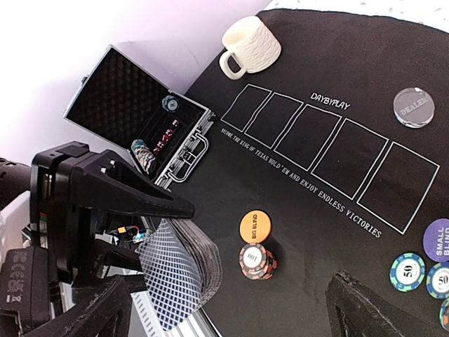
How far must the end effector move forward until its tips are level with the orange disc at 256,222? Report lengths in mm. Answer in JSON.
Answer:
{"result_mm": 202}
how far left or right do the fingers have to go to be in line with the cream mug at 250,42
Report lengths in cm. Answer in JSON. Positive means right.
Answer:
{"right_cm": 4.6}
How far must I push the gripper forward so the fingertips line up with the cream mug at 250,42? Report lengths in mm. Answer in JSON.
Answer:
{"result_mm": 404}
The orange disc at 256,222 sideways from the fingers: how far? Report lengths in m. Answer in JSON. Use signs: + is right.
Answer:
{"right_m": 0.043}
